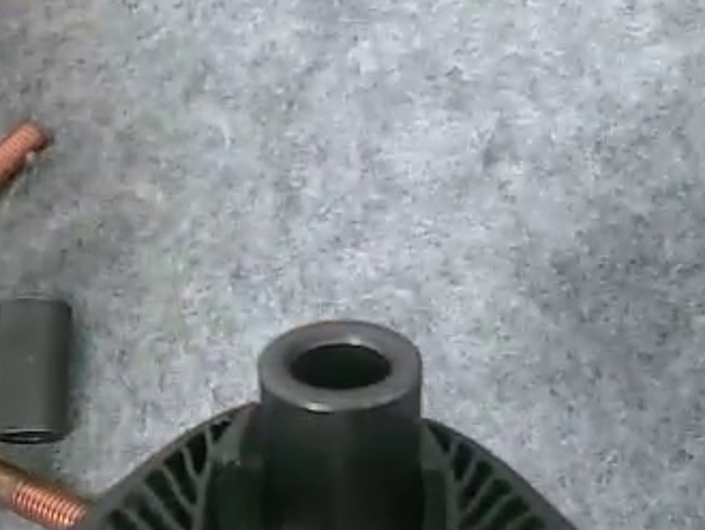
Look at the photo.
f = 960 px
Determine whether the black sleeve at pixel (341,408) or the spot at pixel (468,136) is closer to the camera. The black sleeve at pixel (341,408)
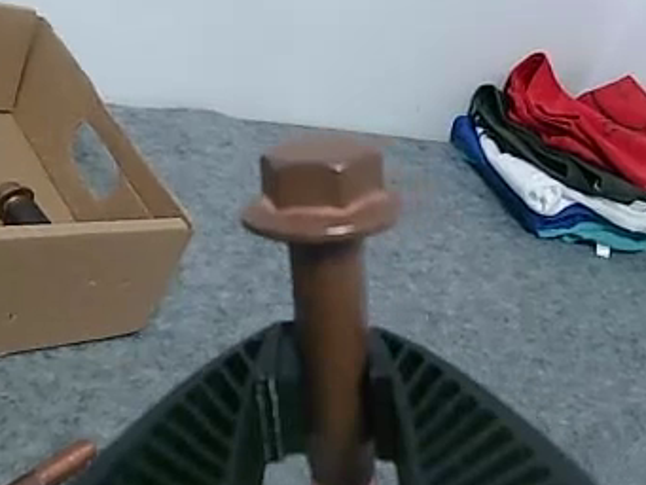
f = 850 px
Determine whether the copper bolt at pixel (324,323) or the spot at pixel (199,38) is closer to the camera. The copper bolt at pixel (324,323)
